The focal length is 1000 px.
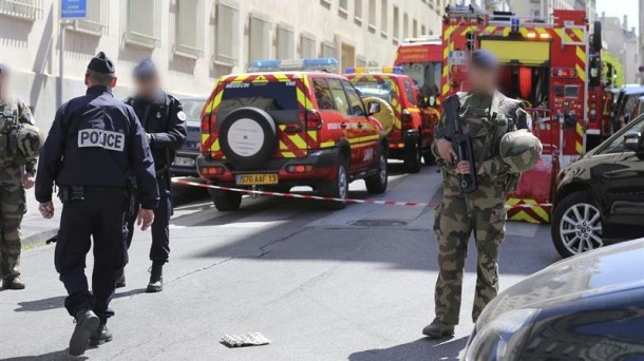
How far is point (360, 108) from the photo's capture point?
15.2 m

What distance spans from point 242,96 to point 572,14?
19.4 ft

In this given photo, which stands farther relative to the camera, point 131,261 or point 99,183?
point 131,261

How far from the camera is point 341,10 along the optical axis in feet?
125

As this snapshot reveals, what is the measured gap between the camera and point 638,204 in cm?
871

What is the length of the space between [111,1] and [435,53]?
382 inches

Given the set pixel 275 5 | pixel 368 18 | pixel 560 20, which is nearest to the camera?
pixel 560 20

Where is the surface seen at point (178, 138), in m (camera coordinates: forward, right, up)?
(8.25, -1.18, 0.34)

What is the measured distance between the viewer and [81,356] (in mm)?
6180

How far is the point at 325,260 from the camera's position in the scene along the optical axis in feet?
32.0

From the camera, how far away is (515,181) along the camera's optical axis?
21.5 feet

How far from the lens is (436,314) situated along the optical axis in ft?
21.6

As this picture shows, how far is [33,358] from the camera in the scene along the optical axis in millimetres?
6199

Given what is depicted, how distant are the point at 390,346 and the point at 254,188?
734 cm

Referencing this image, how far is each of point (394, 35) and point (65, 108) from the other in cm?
4296

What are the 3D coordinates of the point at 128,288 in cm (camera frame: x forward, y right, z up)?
(857, -166, -93)

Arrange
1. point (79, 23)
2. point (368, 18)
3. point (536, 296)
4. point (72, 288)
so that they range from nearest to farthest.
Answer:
point (536, 296) → point (72, 288) → point (79, 23) → point (368, 18)

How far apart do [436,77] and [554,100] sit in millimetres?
11127

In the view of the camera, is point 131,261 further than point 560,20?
No

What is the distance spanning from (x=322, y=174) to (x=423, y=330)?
6.74 m

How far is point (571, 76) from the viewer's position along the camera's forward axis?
15.8 metres

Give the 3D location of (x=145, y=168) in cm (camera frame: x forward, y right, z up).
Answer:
(634, -112, 8)

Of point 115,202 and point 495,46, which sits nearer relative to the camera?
point 115,202
